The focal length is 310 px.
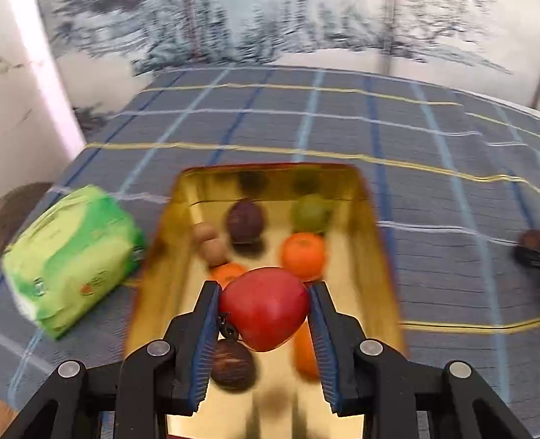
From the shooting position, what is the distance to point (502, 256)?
0.254 m

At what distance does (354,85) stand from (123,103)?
68.4 cm

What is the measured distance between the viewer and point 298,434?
17.0 cm

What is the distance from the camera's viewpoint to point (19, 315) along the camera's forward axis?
226mm

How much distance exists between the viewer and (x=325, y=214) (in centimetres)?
27.0

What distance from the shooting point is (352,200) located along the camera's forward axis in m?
0.295

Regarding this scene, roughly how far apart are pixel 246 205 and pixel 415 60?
67.6 cm

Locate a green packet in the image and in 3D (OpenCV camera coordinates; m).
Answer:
(75, 257), at (-0.162, 0.033, 0.216)

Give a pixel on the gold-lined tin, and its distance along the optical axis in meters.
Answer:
(372, 223), 0.240 meters

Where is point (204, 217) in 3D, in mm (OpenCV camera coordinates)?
(-68, -2, 313)

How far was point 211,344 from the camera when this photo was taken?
8.8 cm

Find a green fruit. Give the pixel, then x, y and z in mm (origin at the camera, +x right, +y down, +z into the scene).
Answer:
(310,213), at (36, -5, 269)

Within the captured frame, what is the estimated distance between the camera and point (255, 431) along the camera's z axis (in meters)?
0.173

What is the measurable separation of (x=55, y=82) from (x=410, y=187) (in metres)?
1.049

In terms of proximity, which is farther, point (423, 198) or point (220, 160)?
point (220, 160)

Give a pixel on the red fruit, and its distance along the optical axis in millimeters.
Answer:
[265, 307], 99 millimeters

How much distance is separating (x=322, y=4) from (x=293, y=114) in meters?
0.379

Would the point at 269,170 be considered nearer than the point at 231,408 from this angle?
No

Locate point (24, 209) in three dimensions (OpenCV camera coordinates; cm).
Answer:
(-70.7, -2.5, 67.0)

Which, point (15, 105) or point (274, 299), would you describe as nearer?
point (274, 299)

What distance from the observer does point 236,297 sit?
0.103 metres
